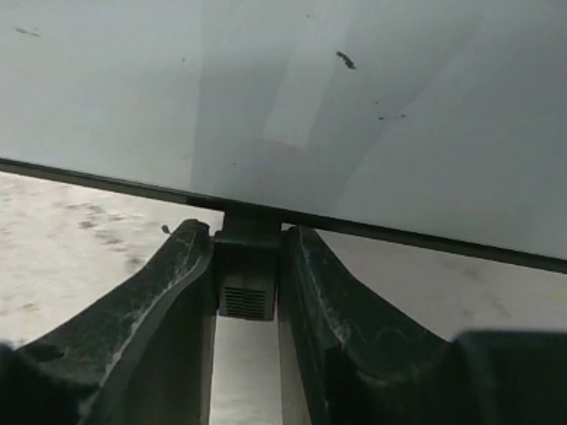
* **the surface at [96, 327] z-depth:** 83 mm
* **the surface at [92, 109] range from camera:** 119 mm
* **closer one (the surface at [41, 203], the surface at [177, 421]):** the surface at [177, 421]
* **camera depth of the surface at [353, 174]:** 127 mm
